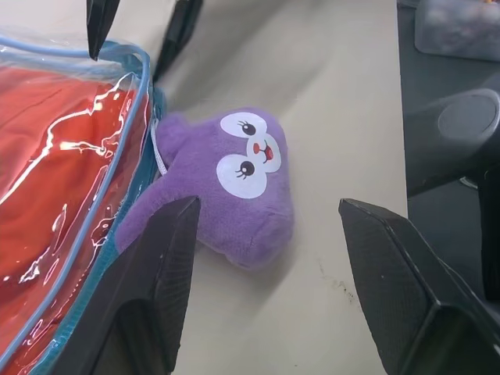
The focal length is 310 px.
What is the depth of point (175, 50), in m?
0.250
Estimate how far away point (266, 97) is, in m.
0.232
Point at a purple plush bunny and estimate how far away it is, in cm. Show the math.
Pixel: (228, 160)
Opposite edges: (203, 242), (218, 116)
Apparent span = √((218 − 203)² + (242 − 116)²) = 127 px
Real span ≈ 6.9 cm
Depth = focal length × real span / apparent span = 310 × 6.9 / 127 = 16.8 cm
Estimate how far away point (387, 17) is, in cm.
25.6
